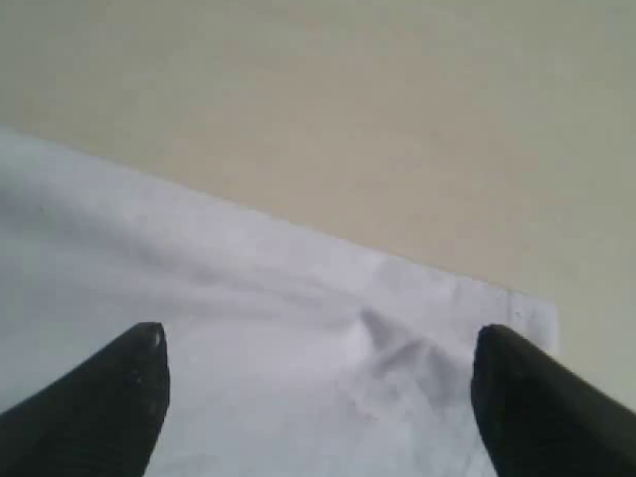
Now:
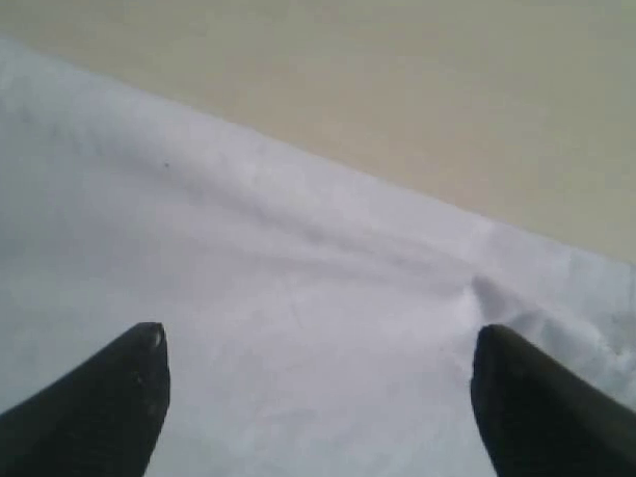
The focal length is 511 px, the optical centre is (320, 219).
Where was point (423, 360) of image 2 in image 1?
[316, 395]
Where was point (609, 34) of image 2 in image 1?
[481, 77]
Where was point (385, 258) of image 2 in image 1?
[277, 295]
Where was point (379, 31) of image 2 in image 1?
[269, 73]
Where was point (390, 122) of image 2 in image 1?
[280, 160]
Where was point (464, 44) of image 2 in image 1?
[349, 86]
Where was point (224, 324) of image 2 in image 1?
hidden
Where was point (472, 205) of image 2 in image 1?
[360, 239]
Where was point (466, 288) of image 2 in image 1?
[355, 320]
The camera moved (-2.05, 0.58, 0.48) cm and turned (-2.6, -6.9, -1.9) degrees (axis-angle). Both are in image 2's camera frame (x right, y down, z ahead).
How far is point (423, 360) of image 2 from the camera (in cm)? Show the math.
Match in image 1: (316, 395)
Lens distortion: small
Without the rotation = (316, 395) rotated by (2.6, 6.9, 1.9) degrees = (372, 371)
Disparity in x = 372 - 423 = -51 px
Pixels from centre = 372 - 320 = 52 px
Depth = (focal length * move right - pixels from centre * move ahead) / disparity = (511 * (-2.05) - 52 * 0.48) / (-51) = (-1047.55 - 24.96) / (-51) = -1072.51 / (-51) = 21.0 cm
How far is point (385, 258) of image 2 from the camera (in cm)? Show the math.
Match in image 1: (277, 295)
Lens distortion: small
Without the rotation = (277, 295) rotated by (2.6, 6.9, 1.9) degrees = (337, 271)
Disparity in x = 337 - 385 = -48 px
Pixels from centre = 337 - 320 = 17 px
Depth = (focal length * move right - pixels from centre * move ahead) / disparity = (511 * (-2.05) - 17 * 0.48) / (-48) = (-1047.55 - 8.16) / (-48) = -1055.71 / (-48) = 22.0 cm
